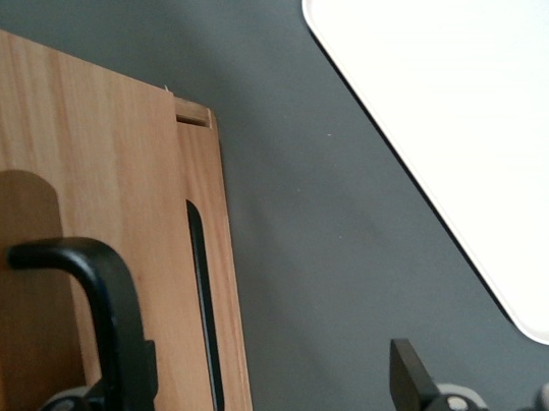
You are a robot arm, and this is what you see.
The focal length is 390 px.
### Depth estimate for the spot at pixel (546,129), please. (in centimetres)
30.7 cm.

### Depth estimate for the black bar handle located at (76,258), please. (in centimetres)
11.4 cm.

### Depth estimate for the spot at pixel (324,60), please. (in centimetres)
35.4 cm.

